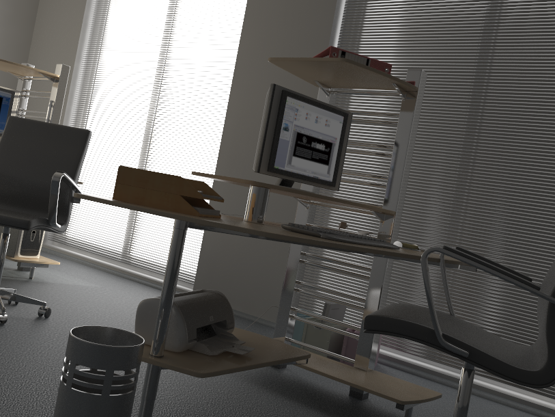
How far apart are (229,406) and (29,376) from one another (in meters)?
0.78

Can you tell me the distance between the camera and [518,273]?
217 cm

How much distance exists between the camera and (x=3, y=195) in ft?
10.8

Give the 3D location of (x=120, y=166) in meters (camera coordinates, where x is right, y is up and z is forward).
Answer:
(-0.52, 0.14, 1.98)

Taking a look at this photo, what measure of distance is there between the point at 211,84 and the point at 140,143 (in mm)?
961

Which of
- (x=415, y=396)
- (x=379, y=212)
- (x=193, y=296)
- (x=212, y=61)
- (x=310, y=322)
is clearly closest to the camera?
(x=193, y=296)

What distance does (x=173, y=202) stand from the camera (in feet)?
6.33

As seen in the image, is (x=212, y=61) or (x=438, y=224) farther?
(x=212, y=61)

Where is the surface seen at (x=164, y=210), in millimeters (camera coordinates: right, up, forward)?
(-361, -5, 1926)

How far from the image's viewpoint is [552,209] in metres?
3.34

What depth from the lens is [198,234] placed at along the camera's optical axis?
186 inches

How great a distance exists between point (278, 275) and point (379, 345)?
0.89 meters

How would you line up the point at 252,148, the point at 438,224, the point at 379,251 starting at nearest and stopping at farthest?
the point at 379,251
the point at 438,224
the point at 252,148

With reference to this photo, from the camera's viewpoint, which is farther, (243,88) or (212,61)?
(212,61)

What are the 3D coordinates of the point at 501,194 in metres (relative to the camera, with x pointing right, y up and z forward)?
(1.27, 0.08, 3.49)

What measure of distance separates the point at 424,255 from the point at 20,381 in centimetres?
154

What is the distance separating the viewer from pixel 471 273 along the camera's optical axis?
3547 millimetres

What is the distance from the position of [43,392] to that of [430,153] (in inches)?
102

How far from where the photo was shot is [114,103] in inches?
214

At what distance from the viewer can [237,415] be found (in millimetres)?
2331

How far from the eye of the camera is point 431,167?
3741 millimetres

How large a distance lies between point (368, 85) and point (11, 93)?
9.24ft

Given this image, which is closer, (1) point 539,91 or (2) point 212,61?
(1) point 539,91
